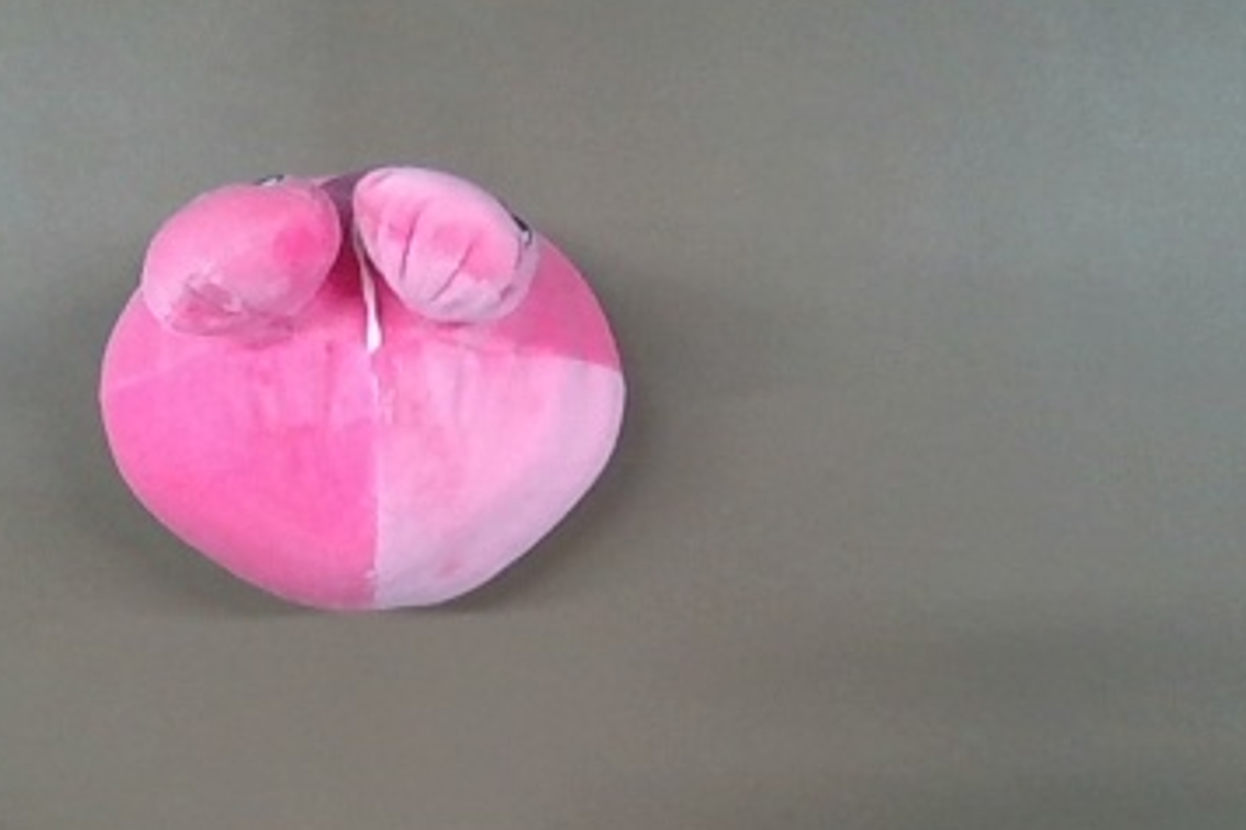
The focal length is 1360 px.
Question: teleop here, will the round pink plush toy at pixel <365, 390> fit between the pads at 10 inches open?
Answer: Yes

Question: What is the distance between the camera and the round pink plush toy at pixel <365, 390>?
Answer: Around 16.4 inches

